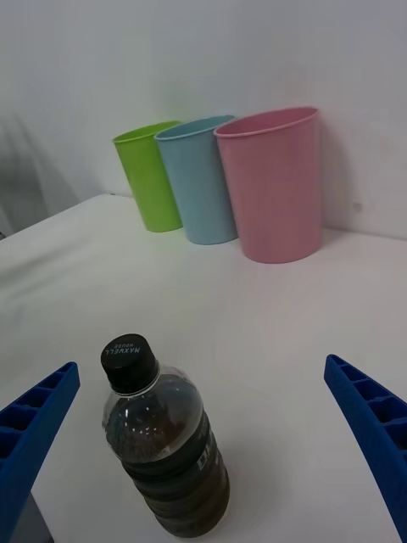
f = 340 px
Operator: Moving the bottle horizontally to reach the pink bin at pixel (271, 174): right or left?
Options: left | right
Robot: right
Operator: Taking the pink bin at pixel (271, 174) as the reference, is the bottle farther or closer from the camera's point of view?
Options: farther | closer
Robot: closer
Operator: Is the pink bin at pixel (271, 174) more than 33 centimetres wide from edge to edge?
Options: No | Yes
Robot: No
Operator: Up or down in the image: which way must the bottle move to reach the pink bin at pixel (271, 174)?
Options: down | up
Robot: up
